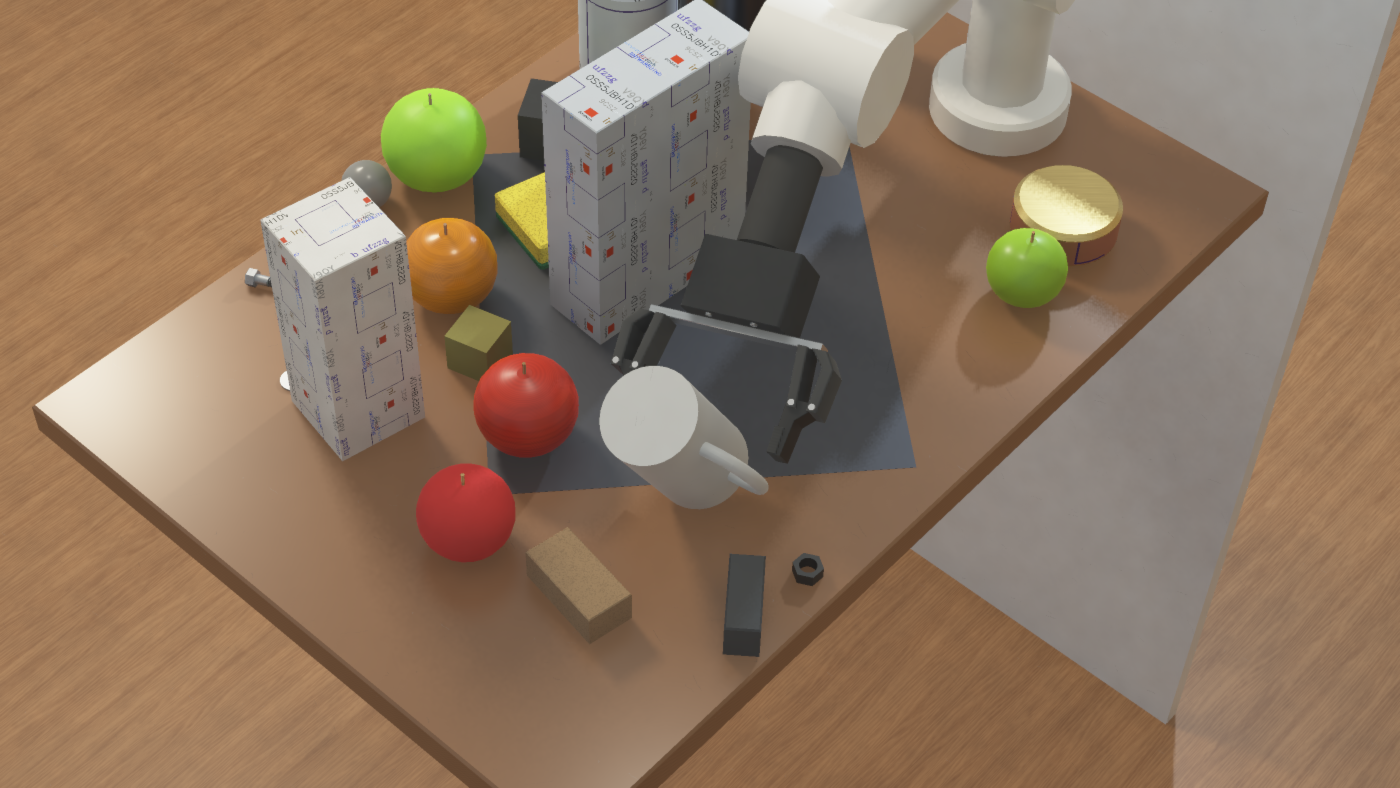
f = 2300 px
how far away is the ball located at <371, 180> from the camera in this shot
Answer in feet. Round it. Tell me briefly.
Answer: Roughly 6 feet.
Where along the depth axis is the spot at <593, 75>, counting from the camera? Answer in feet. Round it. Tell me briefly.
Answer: Its depth is about 5 feet.
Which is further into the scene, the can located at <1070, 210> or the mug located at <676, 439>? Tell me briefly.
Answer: The can, by depth.
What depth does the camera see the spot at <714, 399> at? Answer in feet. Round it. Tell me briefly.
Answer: Close to 6 feet.
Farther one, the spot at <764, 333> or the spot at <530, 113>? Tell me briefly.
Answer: Farther: the spot at <530, 113>
